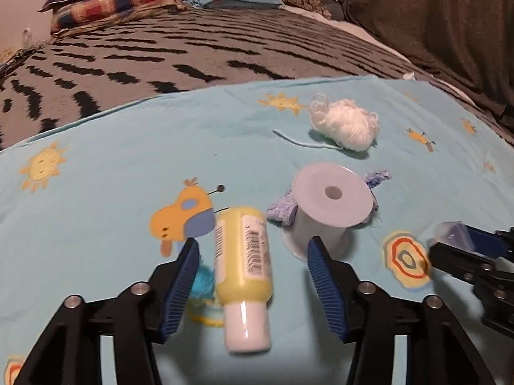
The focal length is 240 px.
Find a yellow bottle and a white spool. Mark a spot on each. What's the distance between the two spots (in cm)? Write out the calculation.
Yellow bottle: pixel (243, 262), depth ≈ 11.6 cm
White spool: pixel (323, 209), depth ≈ 12.3 cm
Offset in the image plane ≈ 4.9 cm
Depth offset = 12.3 − 11.6 = 0.7 cm
Total distance = √(offset in the image plane² + depth offset²) = √(4.9² + 0.7²) = 4.9 cm
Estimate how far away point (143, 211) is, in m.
0.159
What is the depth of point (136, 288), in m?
0.068
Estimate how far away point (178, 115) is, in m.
0.245
